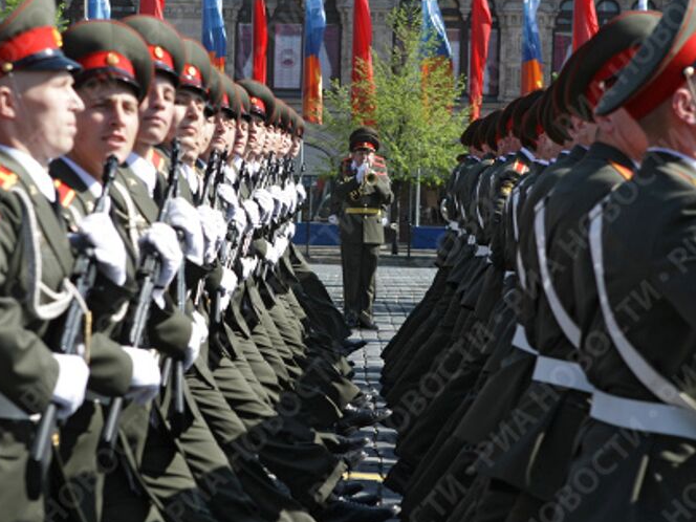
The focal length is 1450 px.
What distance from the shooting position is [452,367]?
806 cm

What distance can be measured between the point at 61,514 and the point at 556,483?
4.40 feet

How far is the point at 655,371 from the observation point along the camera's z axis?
323 cm

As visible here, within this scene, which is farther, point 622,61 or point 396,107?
point 396,107

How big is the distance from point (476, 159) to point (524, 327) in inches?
393

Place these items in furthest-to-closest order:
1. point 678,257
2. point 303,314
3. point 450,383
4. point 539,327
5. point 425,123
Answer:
point 425,123, point 303,314, point 450,383, point 539,327, point 678,257

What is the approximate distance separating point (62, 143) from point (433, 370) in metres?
5.63

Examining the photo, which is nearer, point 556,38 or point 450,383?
point 450,383

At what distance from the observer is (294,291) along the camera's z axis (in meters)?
11.6

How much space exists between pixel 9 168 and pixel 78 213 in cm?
59

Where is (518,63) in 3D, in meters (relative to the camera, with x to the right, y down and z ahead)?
(4.85, -5.63, 41.26)

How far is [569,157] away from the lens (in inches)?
204

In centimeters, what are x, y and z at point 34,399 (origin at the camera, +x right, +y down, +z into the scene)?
(-71, 31, 326)

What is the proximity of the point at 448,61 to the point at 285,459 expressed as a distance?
2500 centimetres

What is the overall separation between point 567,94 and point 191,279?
5.05 ft

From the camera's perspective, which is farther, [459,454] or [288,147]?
[288,147]

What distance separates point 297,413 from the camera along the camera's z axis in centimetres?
775

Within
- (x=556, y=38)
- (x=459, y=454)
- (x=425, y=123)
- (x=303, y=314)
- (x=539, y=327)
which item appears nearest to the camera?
(x=539, y=327)

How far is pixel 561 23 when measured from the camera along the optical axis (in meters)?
41.4

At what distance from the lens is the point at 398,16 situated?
35845 millimetres

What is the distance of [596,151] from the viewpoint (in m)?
4.10

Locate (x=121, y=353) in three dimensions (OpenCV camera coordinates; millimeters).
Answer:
(-579, 237, 3690)

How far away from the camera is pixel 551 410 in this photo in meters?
4.10
